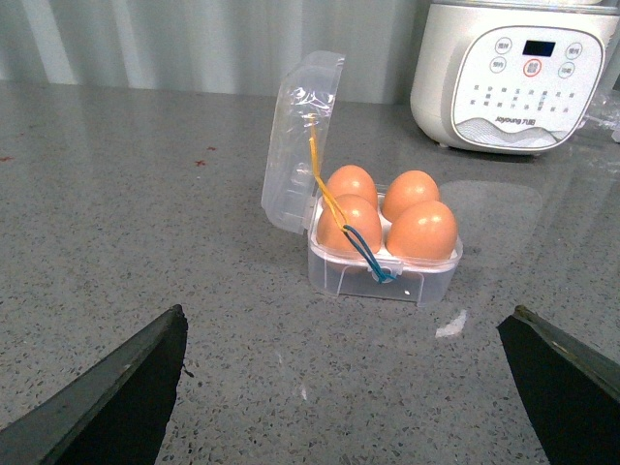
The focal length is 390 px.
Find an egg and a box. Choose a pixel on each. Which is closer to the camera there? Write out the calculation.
Egg: at (414, 188), depth ≈ 26.9 cm
Box: at (306, 96), depth ≈ 19.3 cm
Depths: 19.3 < 26.9
Answer: box
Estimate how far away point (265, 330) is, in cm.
22.6
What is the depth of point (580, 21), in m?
0.388
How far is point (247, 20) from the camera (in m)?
0.659
